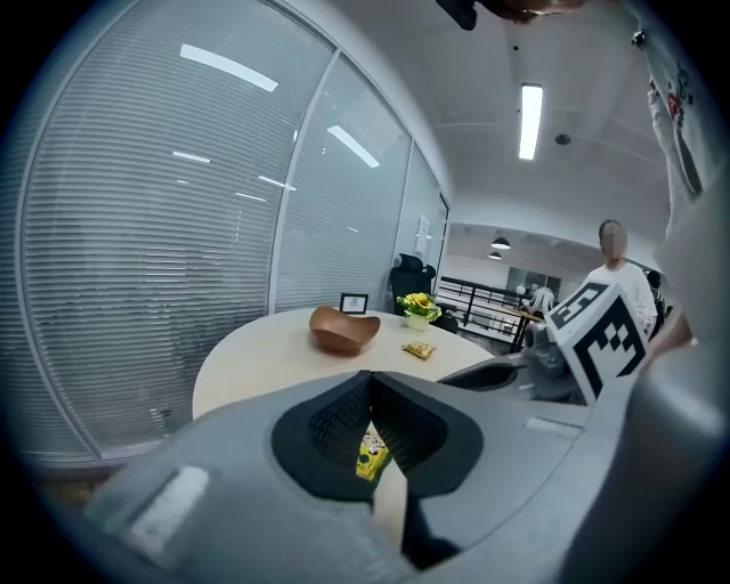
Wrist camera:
Depth estimate for pixel (408, 270), please.
(1) 1.72 meters
(2) 2.41 meters
(3) 1.22 meters
1
Determine whether pixel (441, 228) or pixel (407, 137) is closer to the camera.
(1) pixel (441, 228)
(2) pixel (407, 137)
2
I want to know how far pixel (484, 374) is from the camera.
(1) 0.15 meters
(2) 0.32 meters
1
Assess if pixel (427, 281) is at a larger distance from the camera than pixel (257, 164).
(1) Yes
(2) No
1
Depth to pixel (330, 372), please.
(1) 0.41 meters
(2) 0.60 meters
1
How far off is pixel (330, 372) from pixel (427, 281)?
(1) 2.74 meters
(2) 3.85 meters
(3) 1.95 meters
(4) 5.42 meters
3
